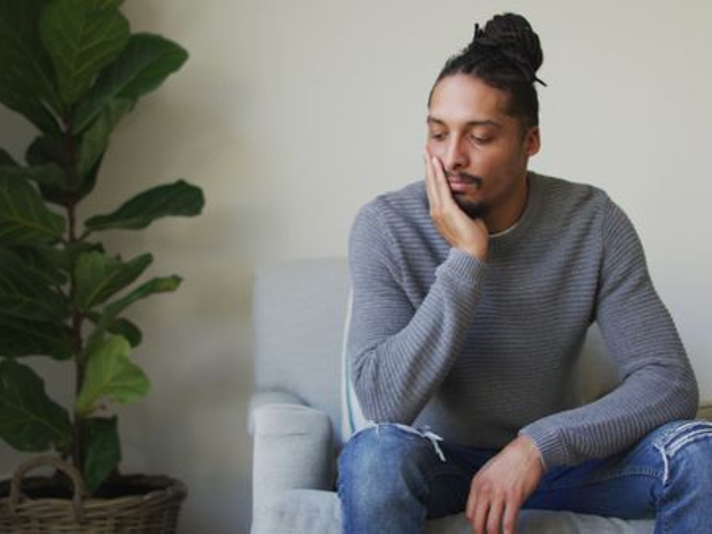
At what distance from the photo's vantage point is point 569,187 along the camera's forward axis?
6.55 feet

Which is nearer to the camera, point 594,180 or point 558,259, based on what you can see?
point 558,259

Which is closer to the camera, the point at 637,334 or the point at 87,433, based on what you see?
the point at 637,334

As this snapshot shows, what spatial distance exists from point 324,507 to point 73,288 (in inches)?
42.6

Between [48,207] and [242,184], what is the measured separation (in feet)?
1.44

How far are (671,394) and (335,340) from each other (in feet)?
2.59

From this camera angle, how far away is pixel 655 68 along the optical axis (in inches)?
112

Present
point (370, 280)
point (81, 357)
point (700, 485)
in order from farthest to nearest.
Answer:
point (81, 357) > point (370, 280) > point (700, 485)

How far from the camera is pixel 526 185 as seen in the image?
1995mm

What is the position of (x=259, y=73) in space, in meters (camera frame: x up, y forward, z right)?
(0.45, 2.81, -0.22)

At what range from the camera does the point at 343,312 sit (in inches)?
93.7

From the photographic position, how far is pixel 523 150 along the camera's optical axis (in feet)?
6.33

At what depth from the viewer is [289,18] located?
2.81 metres

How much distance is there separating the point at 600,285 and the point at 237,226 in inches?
43.9

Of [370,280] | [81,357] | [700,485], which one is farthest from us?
[81,357]

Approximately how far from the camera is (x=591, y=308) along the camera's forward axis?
6.30 ft

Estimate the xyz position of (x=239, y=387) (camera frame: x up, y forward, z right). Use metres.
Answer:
(-0.28, 2.85, -0.27)

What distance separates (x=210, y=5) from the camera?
280 centimetres

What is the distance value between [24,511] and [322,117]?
43.2 inches

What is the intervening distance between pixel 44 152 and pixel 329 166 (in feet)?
2.10

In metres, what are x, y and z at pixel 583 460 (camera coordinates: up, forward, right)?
(-0.27, 1.67, 0.31)

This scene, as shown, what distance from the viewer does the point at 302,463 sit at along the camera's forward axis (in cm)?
184
